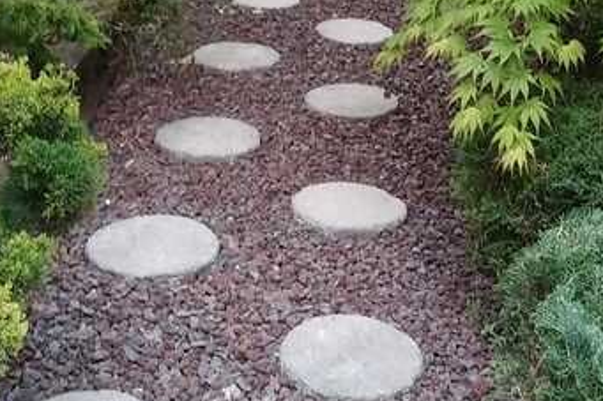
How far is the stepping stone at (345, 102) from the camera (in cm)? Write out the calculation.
Endpoints: (304, 102), (397, 102)
Real size ≈ 31.6 cm
Size in the image = 397 − 304 = 93 px
Focal length ≈ 1090 px
Depth = focal length × real size ÷ size in the image = 1090 × 31.6 ÷ 93 = 370.4 cm
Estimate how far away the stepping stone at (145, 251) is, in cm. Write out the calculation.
Endpoints: (85, 245), (219, 246)
Real size ≈ 33.5 cm
Size in the image = √((219 − 85)² + (246 − 245)²) = 134 px
Depth = focal length × real size ÷ size in the image = 1090 × 33.5 ÷ 134 = 272.5 cm
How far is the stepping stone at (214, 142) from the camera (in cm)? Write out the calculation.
Endpoints: (155, 139), (260, 139)
Real size ≈ 32.1 cm
Size in the image = 260 − 155 = 105 px
Depth = focal length × real size ÷ size in the image = 1090 × 32.1 ÷ 105 = 333.2 cm
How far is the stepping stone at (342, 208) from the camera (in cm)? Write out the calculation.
Endpoints: (291, 208), (406, 208)
Real size ≈ 31.8 cm
Size in the image = 406 − 291 = 115 px
Depth = focal length × real size ÷ size in the image = 1090 × 31.8 ÷ 115 = 301.4 cm
